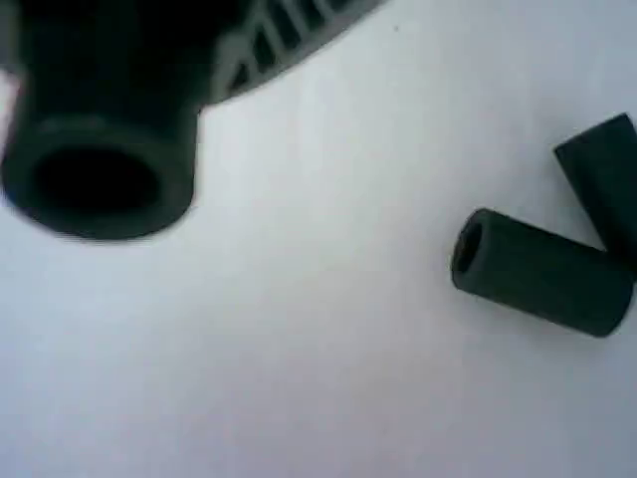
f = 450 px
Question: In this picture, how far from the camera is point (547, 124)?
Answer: 20.7 centimeters

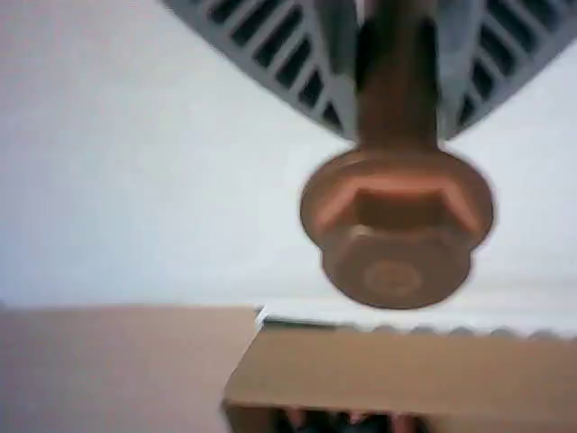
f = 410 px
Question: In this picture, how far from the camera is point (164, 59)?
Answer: 31.9 centimeters

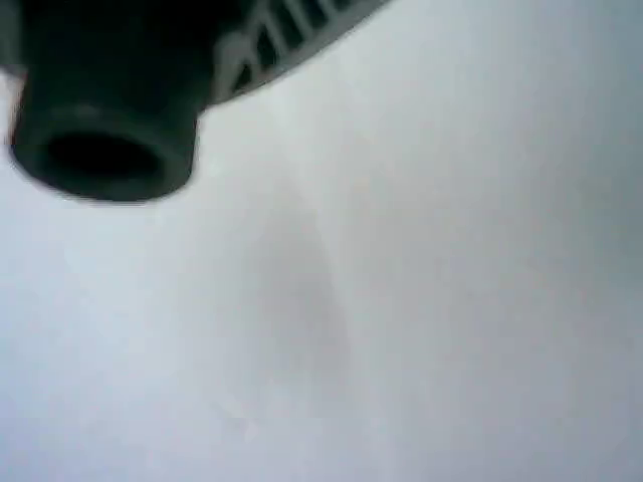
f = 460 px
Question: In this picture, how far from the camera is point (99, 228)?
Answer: 22.6 centimeters

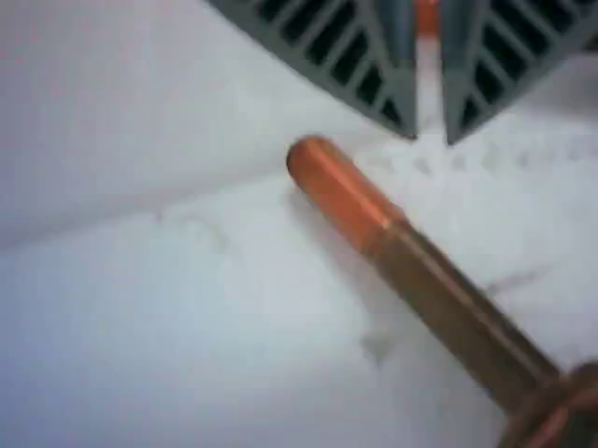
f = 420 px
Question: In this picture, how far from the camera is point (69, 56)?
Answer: 13.4 centimeters

